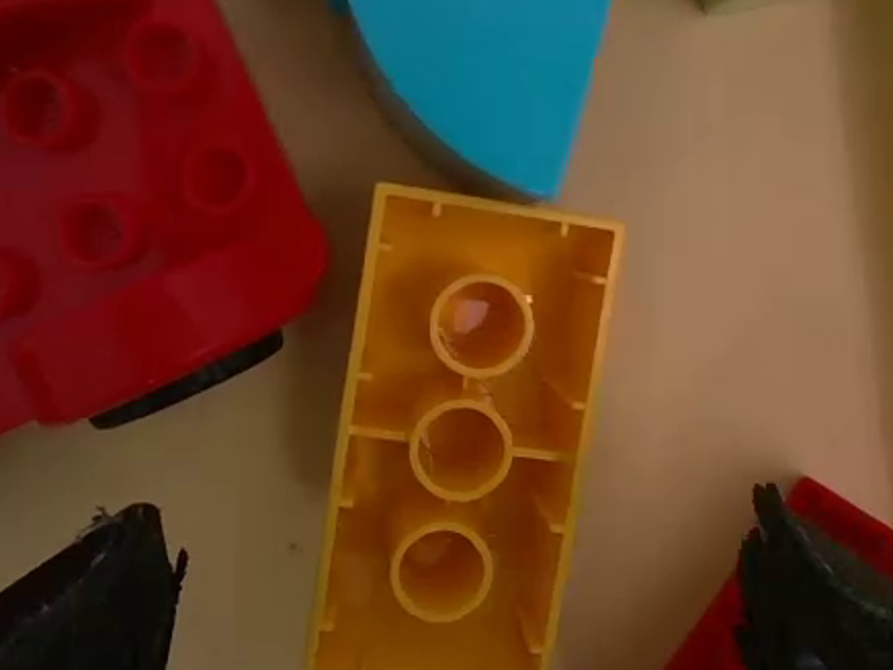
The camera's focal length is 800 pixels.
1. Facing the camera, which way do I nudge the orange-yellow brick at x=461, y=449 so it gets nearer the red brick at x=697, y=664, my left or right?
left
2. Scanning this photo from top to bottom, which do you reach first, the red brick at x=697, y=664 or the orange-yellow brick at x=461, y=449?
the orange-yellow brick
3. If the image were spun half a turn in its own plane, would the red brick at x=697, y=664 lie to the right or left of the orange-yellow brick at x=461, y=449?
left
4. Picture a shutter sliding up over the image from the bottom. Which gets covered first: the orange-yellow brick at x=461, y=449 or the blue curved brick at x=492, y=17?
the orange-yellow brick
